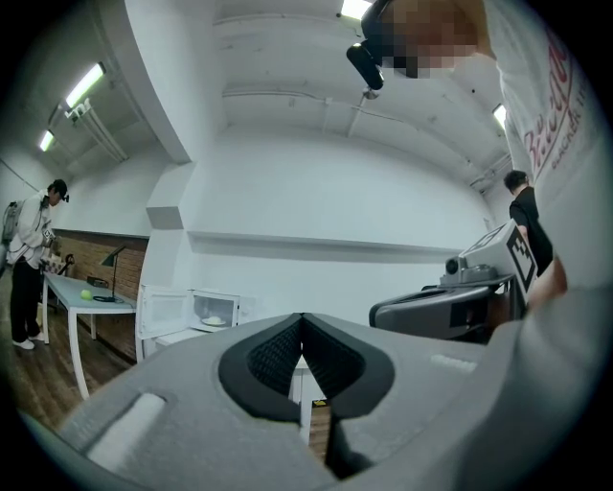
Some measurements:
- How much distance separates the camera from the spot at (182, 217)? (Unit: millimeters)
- about 1009 millimeters
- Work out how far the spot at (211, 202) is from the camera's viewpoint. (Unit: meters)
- about 1.187 meters
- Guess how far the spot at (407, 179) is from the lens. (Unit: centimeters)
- about 162.3 centimeters
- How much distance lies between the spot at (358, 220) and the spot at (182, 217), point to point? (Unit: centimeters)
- about 157.4 centimeters
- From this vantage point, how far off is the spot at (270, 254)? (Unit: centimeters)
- about 126.1 centimeters
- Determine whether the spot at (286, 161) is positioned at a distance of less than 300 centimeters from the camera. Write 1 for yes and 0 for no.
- 1
